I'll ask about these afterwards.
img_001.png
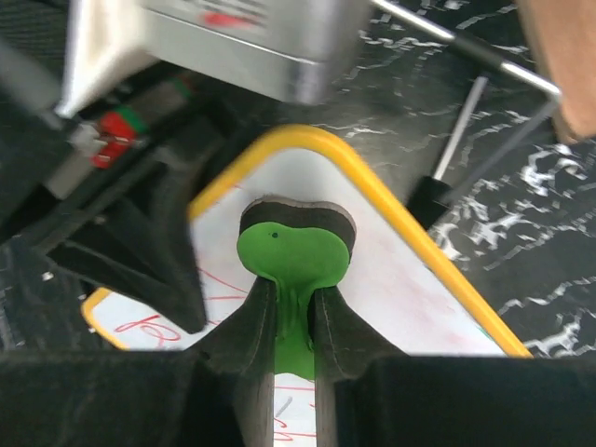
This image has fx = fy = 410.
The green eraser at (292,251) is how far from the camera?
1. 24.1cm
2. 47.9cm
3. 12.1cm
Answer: 3. 12.1cm
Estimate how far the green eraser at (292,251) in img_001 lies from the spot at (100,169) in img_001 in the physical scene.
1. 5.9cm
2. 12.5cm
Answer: 1. 5.9cm
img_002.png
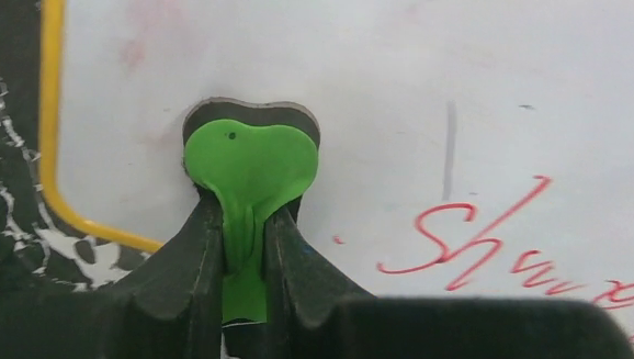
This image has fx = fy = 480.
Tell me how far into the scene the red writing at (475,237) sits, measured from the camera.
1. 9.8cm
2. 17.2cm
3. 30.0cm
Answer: 2. 17.2cm
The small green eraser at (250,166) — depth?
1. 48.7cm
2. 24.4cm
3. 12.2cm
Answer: 3. 12.2cm
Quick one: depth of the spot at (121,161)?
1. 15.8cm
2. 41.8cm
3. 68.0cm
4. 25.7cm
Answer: 1. 15.8cm
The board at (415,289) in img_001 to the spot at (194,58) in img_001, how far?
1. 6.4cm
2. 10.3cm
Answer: 2. 10.3cm
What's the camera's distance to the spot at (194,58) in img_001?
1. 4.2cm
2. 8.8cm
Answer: 2. 8.8cm
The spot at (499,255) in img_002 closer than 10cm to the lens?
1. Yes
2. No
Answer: 2. No
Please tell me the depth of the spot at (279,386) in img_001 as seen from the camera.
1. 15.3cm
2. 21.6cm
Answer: 2. 21.6cm
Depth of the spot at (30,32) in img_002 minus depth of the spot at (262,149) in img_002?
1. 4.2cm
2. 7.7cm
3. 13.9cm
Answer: 1. 4.2cm
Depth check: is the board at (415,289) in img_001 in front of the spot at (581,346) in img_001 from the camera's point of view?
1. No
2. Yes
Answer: 2. Yes
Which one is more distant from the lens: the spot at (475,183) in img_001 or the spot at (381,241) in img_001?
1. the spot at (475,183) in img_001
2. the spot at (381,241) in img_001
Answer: 1. the spot at (475,183) in img_001
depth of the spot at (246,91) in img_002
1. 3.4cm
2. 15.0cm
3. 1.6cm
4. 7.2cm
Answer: 2. 15.0cm
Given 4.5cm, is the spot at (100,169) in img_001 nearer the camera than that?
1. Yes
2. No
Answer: 2. No
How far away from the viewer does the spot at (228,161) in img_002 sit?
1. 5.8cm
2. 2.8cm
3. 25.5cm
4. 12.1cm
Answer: 4. 12.1cm
